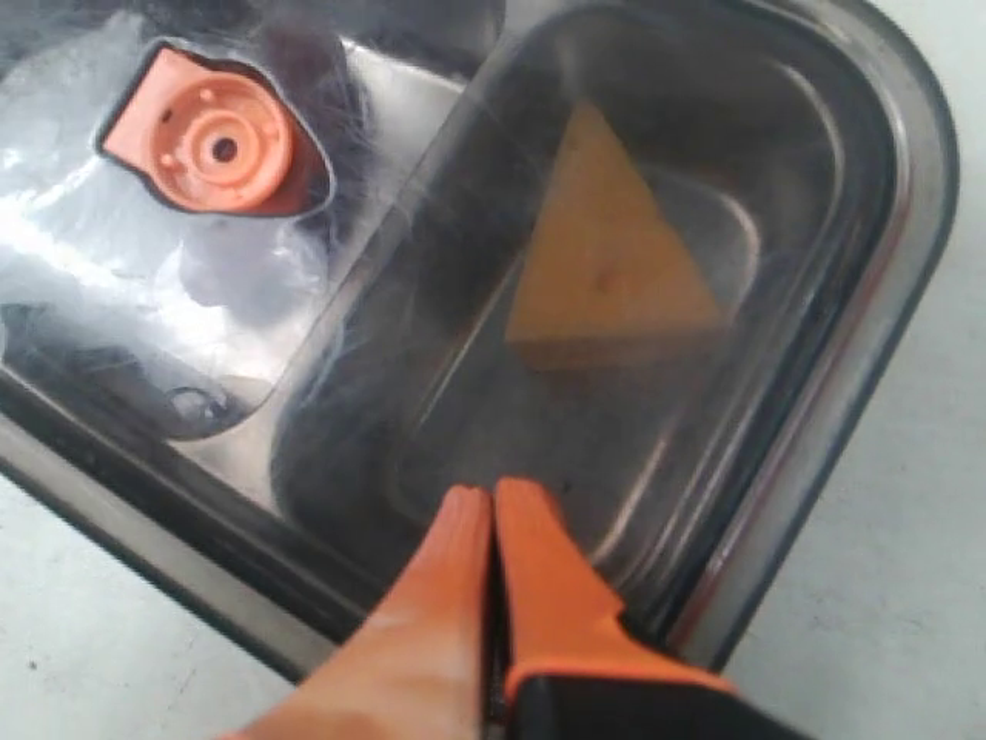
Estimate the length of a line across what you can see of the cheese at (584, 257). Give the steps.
True span ≈ 4.1 cm
Edge pixels: (515, 301), (660, 210)
Span in the image = √((660 − 515)² + (301 − 210)²) = 171 px
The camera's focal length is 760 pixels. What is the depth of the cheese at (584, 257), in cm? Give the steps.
Distance from the camera = focal length × true span / span in the image = 760 × 4.1 / 171 = 18.2 cm
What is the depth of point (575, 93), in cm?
19.0
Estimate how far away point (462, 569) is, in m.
0.09
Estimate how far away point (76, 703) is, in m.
0.20
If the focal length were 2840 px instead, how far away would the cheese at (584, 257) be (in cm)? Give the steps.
Distance from the camera = focal length × true span / span in the image = 2840 × 4.1 / 171 = 68.1 cm
